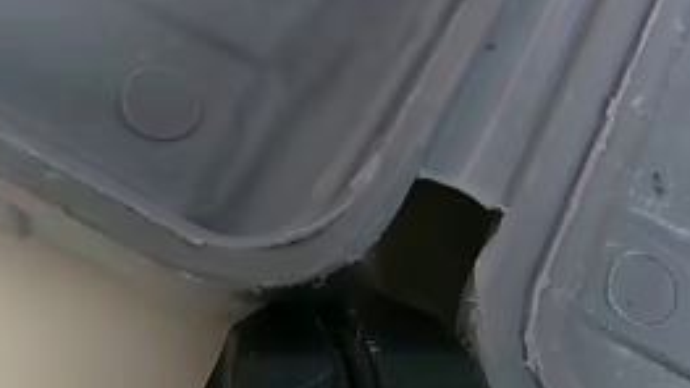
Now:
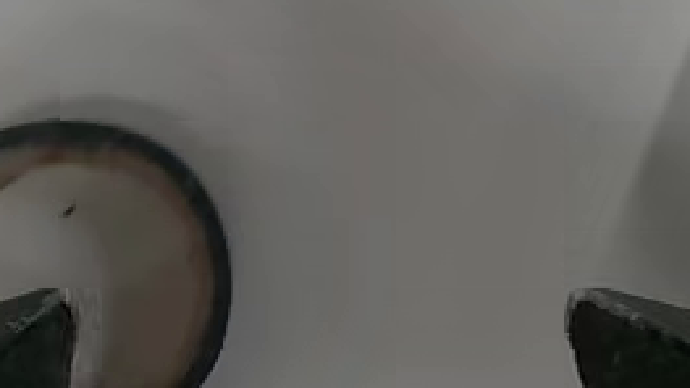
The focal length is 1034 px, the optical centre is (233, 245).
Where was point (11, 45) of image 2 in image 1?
out of view
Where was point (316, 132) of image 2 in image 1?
out of view
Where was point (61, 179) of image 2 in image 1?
out of view
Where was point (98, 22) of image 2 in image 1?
out of view
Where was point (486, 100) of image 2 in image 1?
out of view
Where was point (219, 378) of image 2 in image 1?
out of view
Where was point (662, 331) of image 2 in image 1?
on the gripper
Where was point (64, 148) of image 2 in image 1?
out of view
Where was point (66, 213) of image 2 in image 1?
out of view
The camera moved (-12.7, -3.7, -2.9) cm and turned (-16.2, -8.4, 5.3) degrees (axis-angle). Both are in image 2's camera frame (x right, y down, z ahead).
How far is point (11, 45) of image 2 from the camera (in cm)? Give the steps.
In image 1: out of view, so can't triangulate
Depth: about 13.3 cm
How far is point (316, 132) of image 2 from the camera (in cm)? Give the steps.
In image 1: out of view, so can't triangulate
Depth: about 13.2 cm
